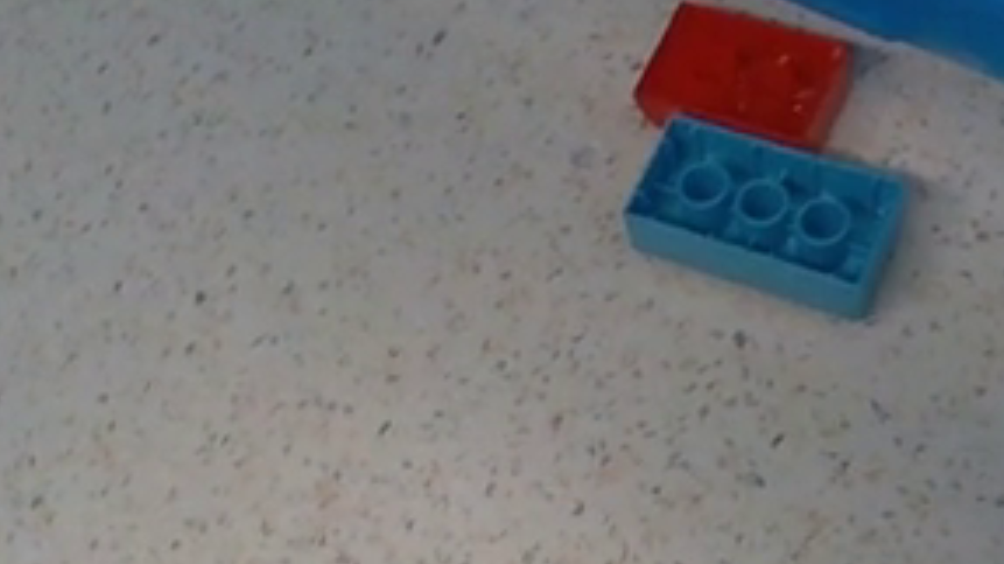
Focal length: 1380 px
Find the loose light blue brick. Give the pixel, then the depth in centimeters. (x=764, y=211), 35.4 centimetres
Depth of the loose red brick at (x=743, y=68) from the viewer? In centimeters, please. Maybe 35.8 centimetres.
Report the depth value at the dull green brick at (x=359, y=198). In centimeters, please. I'd need a view that shows the dull green brick, and this one doesn't.
